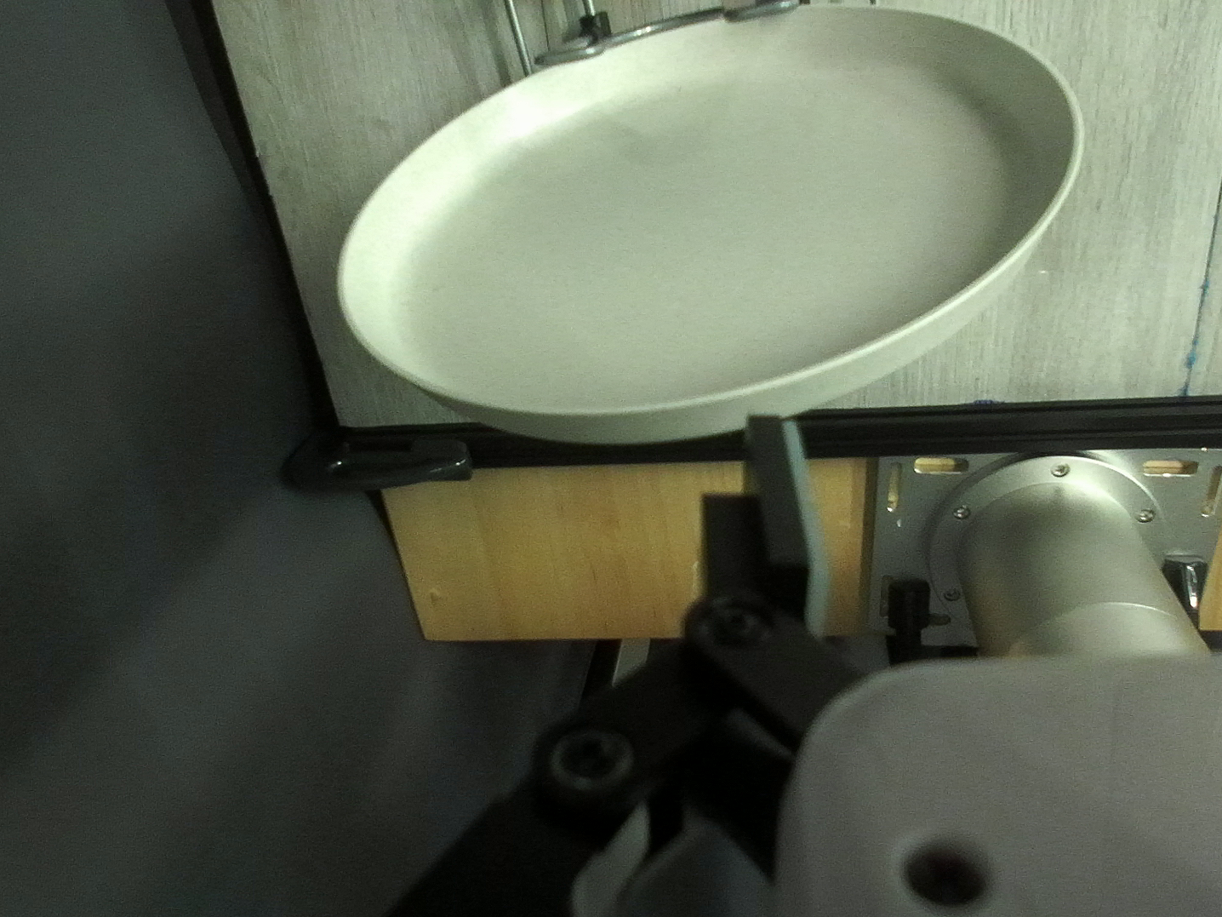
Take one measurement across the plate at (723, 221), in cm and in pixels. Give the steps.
Real size: about 23.8 cm
Edges: (354, 331), (1081, 118)
Size in pixels = sqrt((1081 - 354)^2 + (331 - 118)^2) = 758 px
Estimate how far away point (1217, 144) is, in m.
0.416
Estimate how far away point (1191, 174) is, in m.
0.423
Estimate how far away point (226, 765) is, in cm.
43.8
